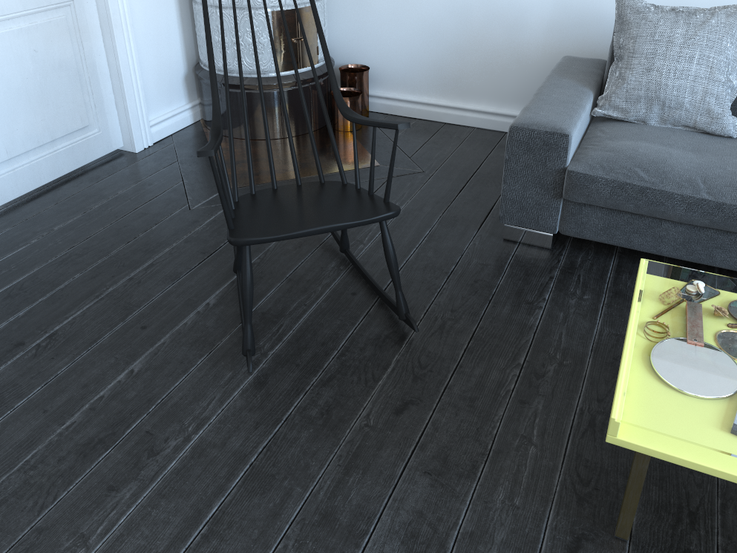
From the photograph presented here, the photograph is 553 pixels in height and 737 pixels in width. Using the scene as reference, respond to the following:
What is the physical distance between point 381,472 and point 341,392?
0.29 m

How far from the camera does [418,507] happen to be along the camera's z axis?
1.57 metres

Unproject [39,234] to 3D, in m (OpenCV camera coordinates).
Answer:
(-1.31, -0.17, 2.61)

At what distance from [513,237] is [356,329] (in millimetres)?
798

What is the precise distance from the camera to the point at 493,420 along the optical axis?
70.3 inches

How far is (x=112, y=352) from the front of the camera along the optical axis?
202 cm

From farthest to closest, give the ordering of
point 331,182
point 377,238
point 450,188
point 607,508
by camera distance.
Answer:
point 450,188 > point 377,238 > point 331,182 > point 607,508

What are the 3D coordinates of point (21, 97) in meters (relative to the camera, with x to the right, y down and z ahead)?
(-1.47, -0.75, 2.70)

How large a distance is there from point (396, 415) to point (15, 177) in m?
2.04

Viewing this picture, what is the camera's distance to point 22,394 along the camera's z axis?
1879 mm

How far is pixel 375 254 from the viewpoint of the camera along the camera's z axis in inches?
97.1

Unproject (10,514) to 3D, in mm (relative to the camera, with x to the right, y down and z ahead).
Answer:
(-817, 537, 1568)

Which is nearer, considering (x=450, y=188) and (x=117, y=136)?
(x=450, y=188)

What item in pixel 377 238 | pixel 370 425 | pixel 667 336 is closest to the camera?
pixel 370 425

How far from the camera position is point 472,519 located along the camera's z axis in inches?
60.7

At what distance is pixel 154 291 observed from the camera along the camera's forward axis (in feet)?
7.49

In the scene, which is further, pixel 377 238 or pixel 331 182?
pixel 377 238

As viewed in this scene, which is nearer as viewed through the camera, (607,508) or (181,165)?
(607,508)

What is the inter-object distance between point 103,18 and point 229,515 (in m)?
2.39

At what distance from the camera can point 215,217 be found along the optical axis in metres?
2.71

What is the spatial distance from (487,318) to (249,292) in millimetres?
777

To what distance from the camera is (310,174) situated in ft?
10.0

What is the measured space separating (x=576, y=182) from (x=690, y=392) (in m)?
9.49
